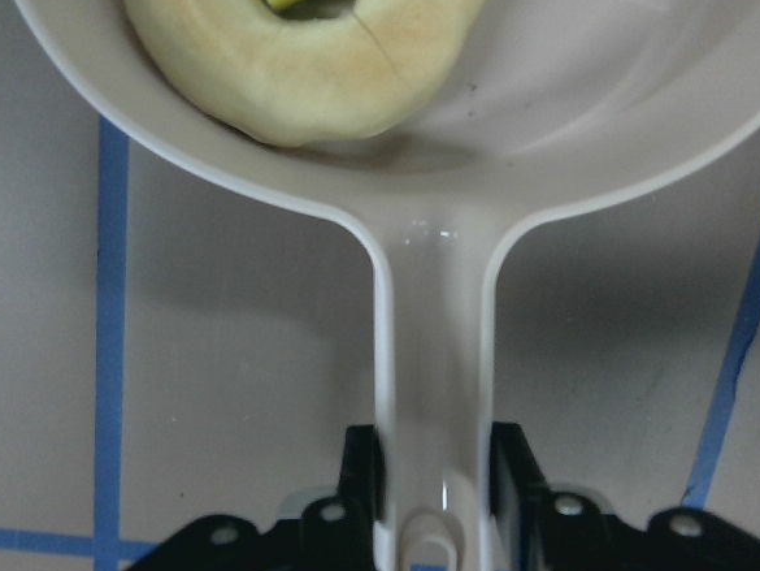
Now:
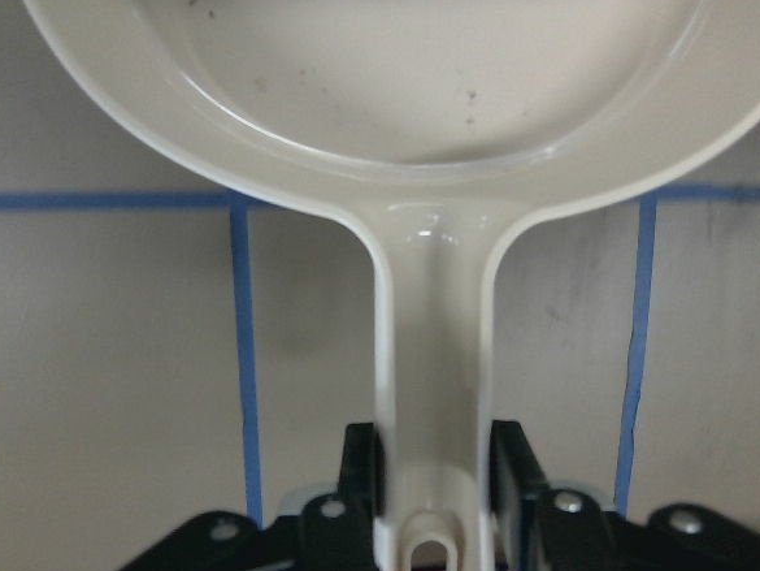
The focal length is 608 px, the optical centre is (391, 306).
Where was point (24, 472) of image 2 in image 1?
out of view
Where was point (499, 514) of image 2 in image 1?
on the gripper
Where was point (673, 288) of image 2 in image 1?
out of view
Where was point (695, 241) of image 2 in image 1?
out of view
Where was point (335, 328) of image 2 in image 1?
out of view
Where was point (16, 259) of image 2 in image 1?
out of view
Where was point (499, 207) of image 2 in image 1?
moved
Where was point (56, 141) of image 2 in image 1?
out of view
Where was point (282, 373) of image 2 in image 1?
out of view
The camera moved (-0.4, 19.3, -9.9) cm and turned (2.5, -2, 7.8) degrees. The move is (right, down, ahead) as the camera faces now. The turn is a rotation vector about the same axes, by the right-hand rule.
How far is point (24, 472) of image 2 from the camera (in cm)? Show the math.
In image 1: out of view, so can't triangulate
Depth ≈ 37.3 cm
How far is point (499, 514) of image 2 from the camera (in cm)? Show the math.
In image 1: it moves with the camera, so can't triangulate
Depth ≈ 14.6 cm
